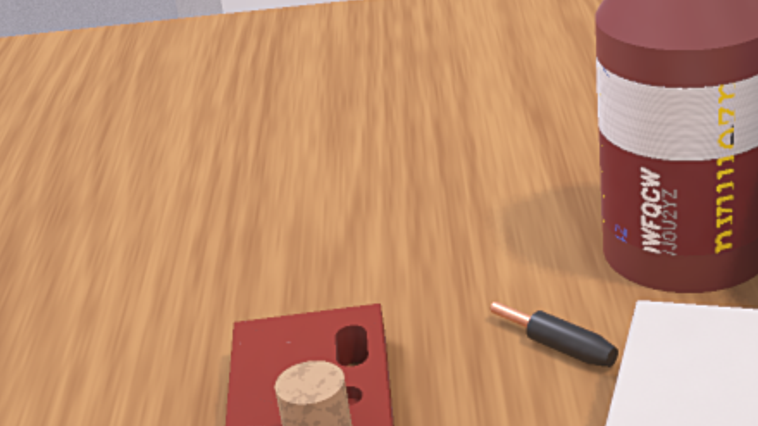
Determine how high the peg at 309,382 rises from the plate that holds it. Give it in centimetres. about 2.3 cm
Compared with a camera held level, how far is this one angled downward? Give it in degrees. about 30°
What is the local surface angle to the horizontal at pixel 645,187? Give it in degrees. about 90°
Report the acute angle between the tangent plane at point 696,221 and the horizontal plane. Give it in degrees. about 90°
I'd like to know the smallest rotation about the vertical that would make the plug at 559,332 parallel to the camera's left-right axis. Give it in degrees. about 44°
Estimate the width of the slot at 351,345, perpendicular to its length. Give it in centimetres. about 1.0 cm
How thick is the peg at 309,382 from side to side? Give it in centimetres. about 1.9 cm
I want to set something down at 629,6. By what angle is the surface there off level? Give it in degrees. about 56°
